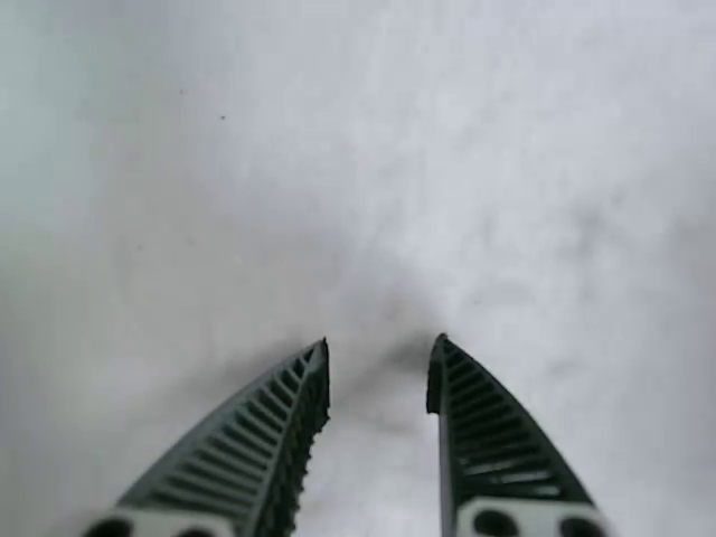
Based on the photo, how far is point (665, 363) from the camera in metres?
0.12

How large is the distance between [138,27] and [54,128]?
1.35 inches

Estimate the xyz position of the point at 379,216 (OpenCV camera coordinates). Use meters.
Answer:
(0.006, -0.013, 0.128)

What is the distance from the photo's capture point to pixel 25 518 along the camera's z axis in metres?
0.14

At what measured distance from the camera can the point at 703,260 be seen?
0.12 m

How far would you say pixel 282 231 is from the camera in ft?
0.43

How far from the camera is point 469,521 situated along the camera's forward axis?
0.233ft

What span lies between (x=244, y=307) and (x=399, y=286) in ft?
0.13

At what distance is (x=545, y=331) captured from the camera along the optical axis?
12.6cm

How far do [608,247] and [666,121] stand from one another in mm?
33

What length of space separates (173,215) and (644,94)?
0.12 m

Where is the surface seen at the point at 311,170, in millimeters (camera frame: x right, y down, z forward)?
(-12, -25, 129)

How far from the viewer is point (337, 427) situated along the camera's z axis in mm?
130

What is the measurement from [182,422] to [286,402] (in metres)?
0.04

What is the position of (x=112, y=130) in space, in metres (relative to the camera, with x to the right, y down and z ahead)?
(-0.064, -0.036, 0.132)

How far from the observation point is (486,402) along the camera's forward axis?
3.93 inches

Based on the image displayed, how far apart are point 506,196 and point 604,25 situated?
47 mm

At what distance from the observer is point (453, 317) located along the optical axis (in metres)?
0.13
